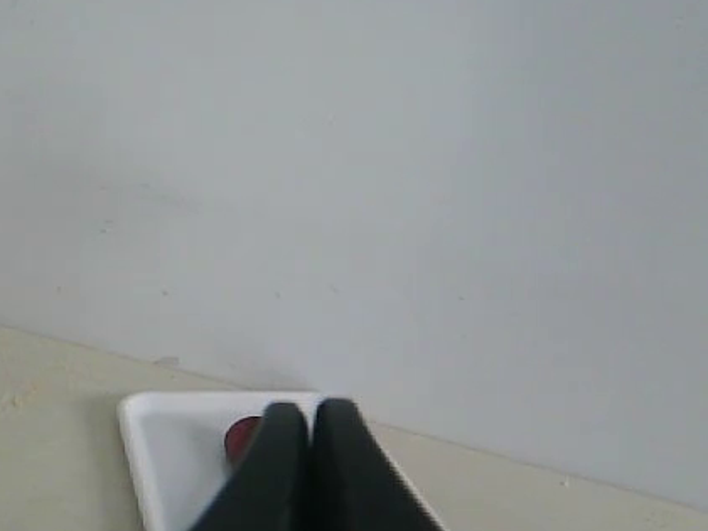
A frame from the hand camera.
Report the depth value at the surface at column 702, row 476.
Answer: ~0.686 m.
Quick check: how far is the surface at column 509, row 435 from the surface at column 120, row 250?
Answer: ~0.364 m.
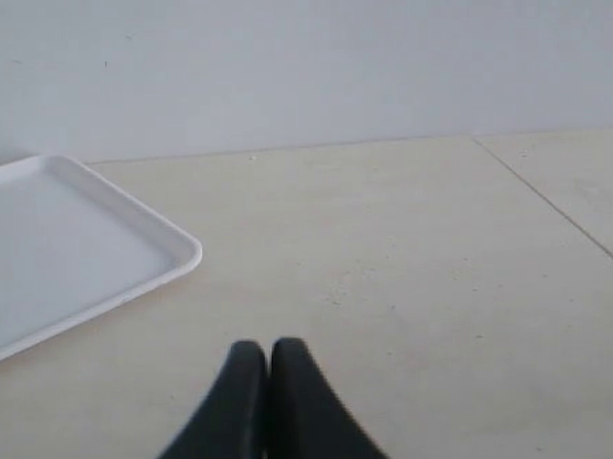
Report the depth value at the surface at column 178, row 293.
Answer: ~0.482 m.
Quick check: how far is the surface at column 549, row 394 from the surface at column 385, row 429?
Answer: ~0.104 m.
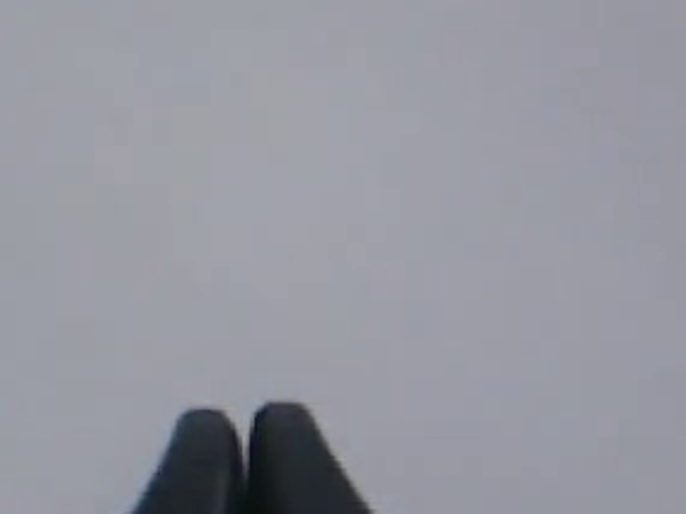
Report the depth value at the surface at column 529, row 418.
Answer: ~0.431 m.
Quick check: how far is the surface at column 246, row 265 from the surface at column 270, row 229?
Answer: ~0.015 m.
